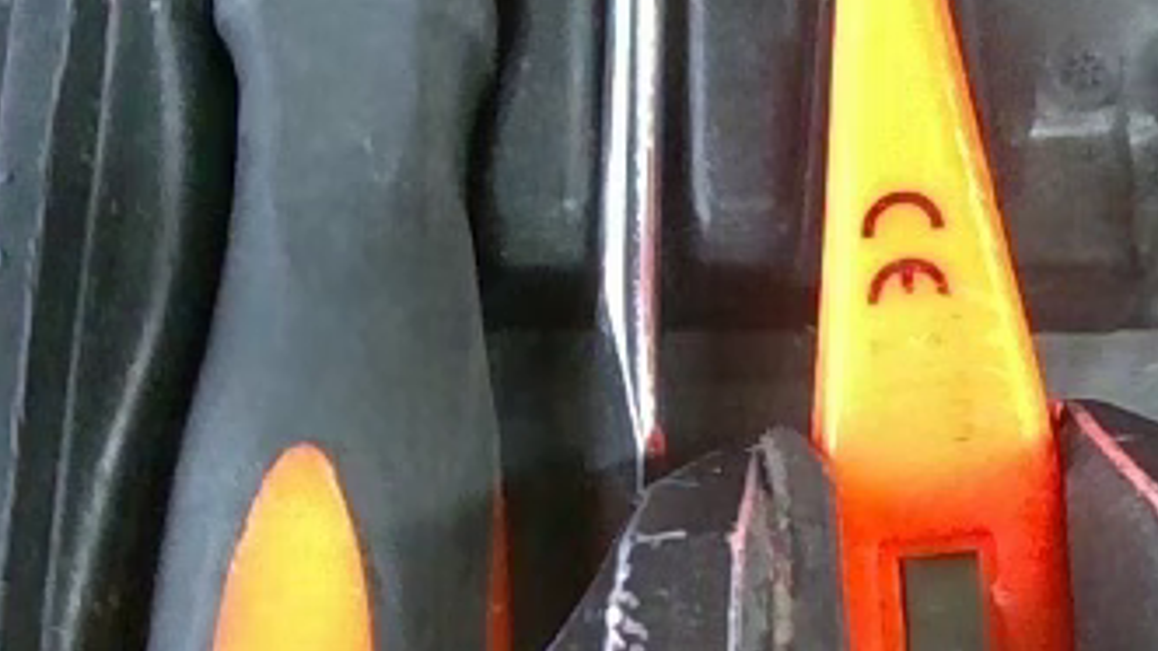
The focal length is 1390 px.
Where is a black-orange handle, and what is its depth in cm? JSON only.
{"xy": [320, 621], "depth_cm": 9.2}
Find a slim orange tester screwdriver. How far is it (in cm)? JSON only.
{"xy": [904, 376], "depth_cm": 9.6}
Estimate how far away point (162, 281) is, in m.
0.10
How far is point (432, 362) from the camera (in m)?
0.10
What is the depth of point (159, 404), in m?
0.10
